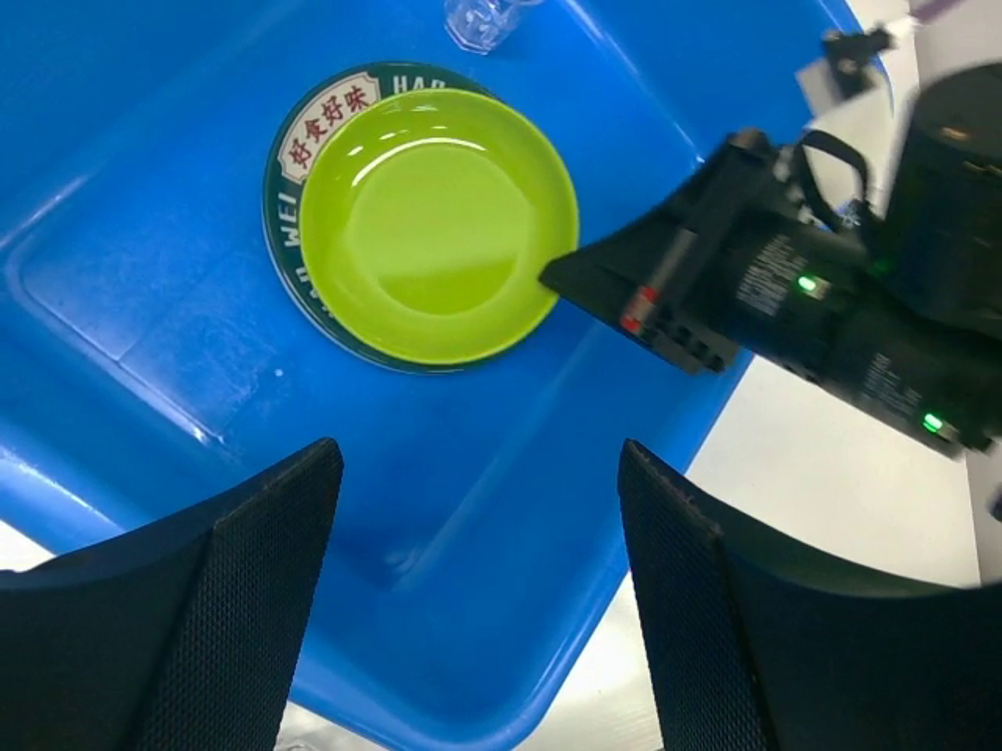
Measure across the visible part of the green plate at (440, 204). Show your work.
Physical size ~ 17.8 cm
Edge pixels: (389, 356), (483, 96)
Size in pixels = sqrt((483 - 389)**2 + (356 - 96)**2) = 276 px
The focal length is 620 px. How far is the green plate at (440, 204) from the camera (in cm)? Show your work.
Depth = focal length * physical size / size in pixels = 620 * 17.8 / 276 = 40.0 cm
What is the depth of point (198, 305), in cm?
35.6
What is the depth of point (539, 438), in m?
0.419
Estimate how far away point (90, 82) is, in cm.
29.6
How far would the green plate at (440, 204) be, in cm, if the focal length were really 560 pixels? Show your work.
Depth = focal length * physical size / size in pixels = 560 * 17.8 / 276 = 36.1 cm
